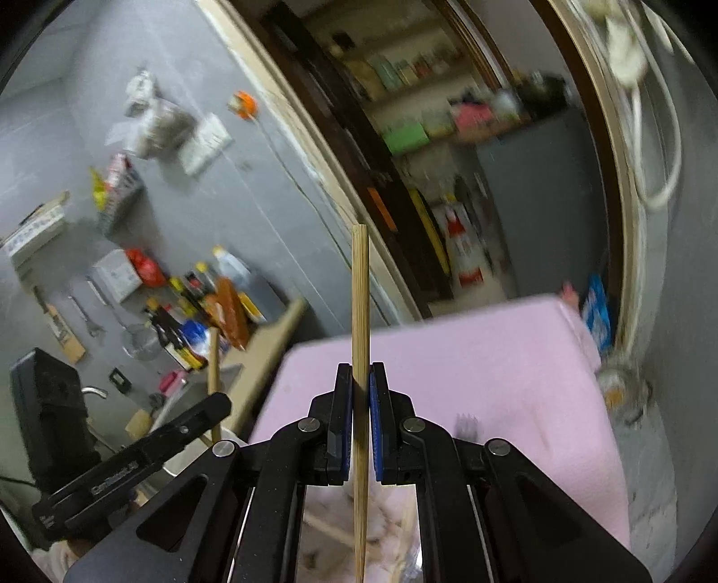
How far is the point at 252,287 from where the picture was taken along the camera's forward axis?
65.9 cm

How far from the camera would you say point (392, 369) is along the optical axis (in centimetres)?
37.0

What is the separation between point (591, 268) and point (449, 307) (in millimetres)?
866

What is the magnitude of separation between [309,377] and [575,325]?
41.4 centimetres

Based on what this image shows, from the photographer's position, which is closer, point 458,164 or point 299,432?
point 299,432

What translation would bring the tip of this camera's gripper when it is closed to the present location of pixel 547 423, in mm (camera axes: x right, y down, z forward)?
(181, 81, 68)

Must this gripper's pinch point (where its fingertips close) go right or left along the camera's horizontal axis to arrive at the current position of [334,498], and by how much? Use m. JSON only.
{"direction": "left", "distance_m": 0.025}

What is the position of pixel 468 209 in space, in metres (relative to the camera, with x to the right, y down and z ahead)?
(0.633, -0.510, 1.414)

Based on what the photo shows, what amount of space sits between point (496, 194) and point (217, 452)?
95.7cm

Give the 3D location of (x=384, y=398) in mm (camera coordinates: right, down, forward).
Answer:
(10, 35, 93)

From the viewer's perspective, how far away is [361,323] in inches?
4.28

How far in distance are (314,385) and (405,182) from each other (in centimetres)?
157.7

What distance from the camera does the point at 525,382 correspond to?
0.25m

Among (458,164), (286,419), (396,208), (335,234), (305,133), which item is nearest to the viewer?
(286,419)

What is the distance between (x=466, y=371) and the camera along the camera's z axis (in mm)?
304

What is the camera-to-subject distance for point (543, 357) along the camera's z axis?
256mm

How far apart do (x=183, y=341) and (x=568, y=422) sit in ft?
2.80

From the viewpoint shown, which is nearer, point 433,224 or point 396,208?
point 396,208

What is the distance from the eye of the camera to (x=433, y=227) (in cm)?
158.5

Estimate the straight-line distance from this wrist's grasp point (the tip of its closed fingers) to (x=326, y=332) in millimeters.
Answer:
692

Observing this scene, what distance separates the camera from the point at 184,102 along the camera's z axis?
0.46m

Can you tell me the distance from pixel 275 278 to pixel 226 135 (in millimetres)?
402

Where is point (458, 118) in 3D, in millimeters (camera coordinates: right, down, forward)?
(562, -997, 1198)

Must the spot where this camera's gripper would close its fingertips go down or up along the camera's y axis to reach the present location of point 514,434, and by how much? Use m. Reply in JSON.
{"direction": "down", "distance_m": 0.094}

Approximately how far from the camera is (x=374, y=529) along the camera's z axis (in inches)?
7.85

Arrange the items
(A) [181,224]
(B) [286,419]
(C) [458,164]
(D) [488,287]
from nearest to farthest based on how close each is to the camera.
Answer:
(B) [286,419], (A) [181,224], (C) [458,164], (D) [488,287]
